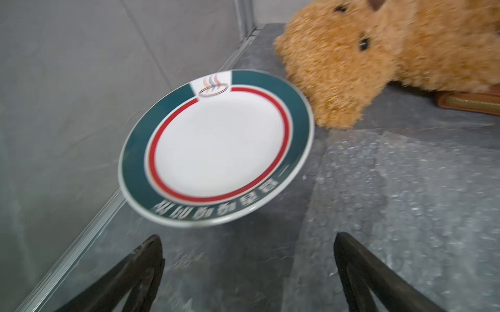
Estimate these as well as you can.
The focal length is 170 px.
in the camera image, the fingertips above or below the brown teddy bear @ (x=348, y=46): Below
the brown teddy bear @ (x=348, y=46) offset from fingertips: Right by 95mm, up by 97mm, forward by 130mm
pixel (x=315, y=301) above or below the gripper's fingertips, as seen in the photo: Below
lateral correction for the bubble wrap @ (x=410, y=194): Right
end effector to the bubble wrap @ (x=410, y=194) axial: 59mm
